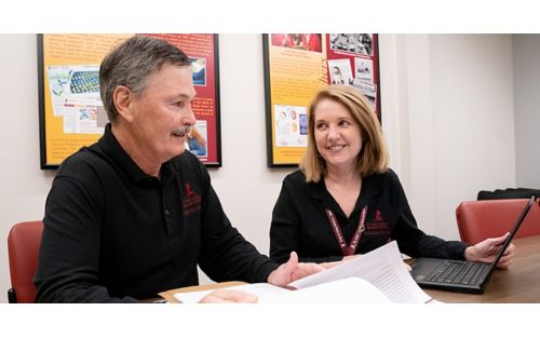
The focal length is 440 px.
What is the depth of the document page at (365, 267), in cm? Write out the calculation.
Endpoints: (295, 281), (431, 300)
Real size ≈ 29.5 cm
Size in the image = √((431 − 295)² + (300 − 281)²) = 137 px
Depth = focal length × real size / size in the image = 440 × 29.5 / 137 = 94.7 cm
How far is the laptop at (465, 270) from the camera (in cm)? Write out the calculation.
Endpoints: (411, 266), (536, 199)
Real size ≈ 35.4 cm
Size in the image = √((536 − 411)² + (266 − 199)²) = 142 px
Depth = focal length × real size / size in the image = 440 × 35.4 / 142 = 109.7 cm
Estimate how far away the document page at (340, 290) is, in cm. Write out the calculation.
Endpoints: (288, 300), (389, 300)
Real size ≈ 18.7 cm
Size in the image = 389 − 288 = 101 px
Depth = focal length × real size / size in the image = 440 × 18.7 / 101 = 81.5 cm
